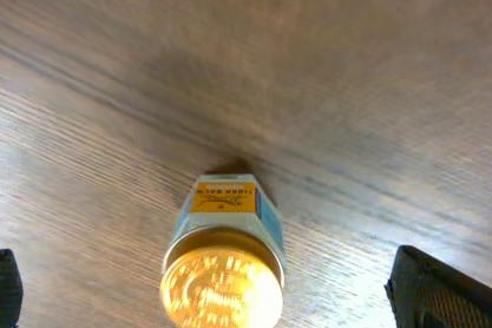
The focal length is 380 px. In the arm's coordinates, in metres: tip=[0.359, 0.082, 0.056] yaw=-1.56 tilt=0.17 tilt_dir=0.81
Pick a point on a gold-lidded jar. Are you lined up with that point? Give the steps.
Gold-lidded jar: at (222, 284)
Going straight down, the gripper lands at: (227, 158)
Error right in the image ~ 0.004 m
Error up in the image ~ -0.019 m
Image right, in the arm's axes = (cos(yaw), sin(yaw)) = (cos(-1.56), sin(-1.56)) = (0.011, -1.000)
Image up, in the arm's axes = (-sin(yaw), cos(yaw)) = (1.000, 0.011)
Move = error right * image right + error up * image up = 0.004 * (0.011, -1.000) + (-0.019) * (1.000, 0.011) = (-0.019, -0.004) m
Goal = tip + move = (0.359, 0.082) + (-0.019, -0.004) = (0.340, 0.078) m
Length of the move = sqrt((-0.019)**2 + (-0.004)**2) = 0.019 m
Lined up (within 0.02 m)? 0.019 < 0.02, so yes
